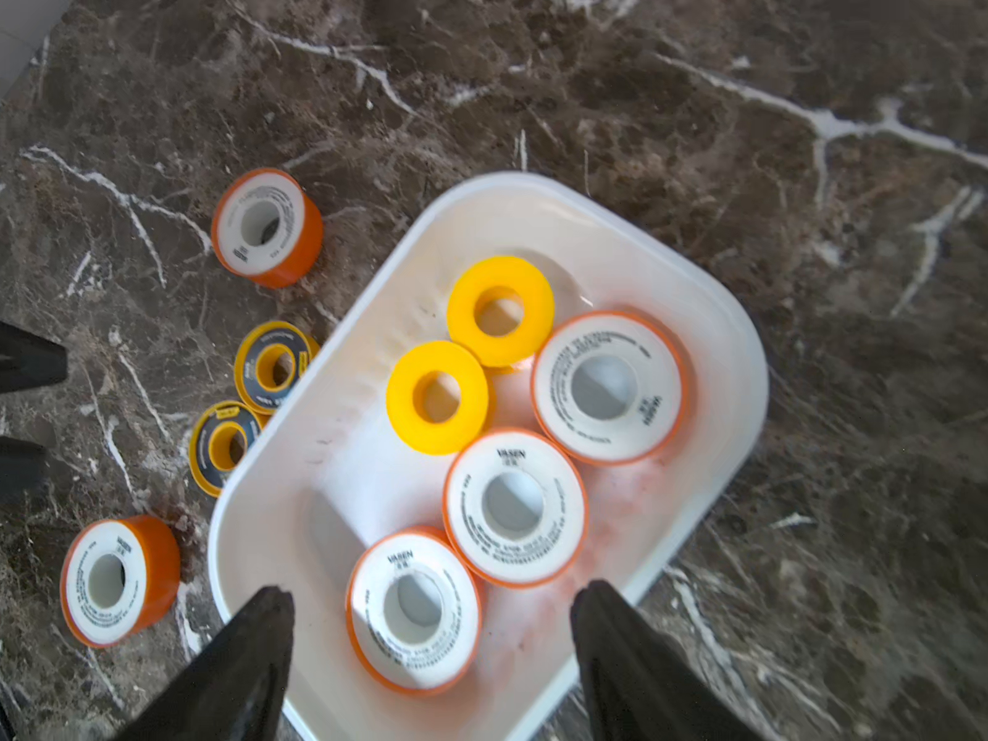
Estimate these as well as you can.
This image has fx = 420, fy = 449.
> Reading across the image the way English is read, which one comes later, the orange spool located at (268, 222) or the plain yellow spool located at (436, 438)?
the plain yellow spool
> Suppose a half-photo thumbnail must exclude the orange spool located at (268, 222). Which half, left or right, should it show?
right
